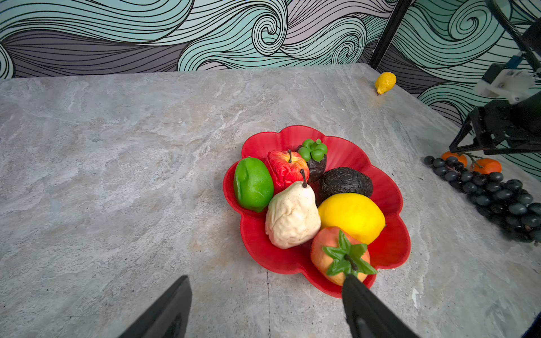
Q1. The strawberry near (339, 254) vs the red fruit bowl near (389, 251): is the first one nearer the camera?
A1. yes

Q2. Camera distance of the point at (209, 62)? (Unit: inches)
A2. around 22.1in

Q3. What's the distance from my viewpoint to the point at (349, 48)? (Unit: inches)
A3. around 28.4in

Q4. Of the point at (105, 47) and the point at (218, 250), which has the smaller depth?
A4. the point at (218, 250)

Q5. What is the distance between the camera and the point at (196, 135)? (Unit: inches)
A5. around 14.7in

Q6. What's the range from the camera to the point at (136, 64)? (Unit: inches)
A6. around 19.5in

Q7. I'd like the distance from the camera to the point at (301, 257). (Unit: inches)
A7. around 9.0in

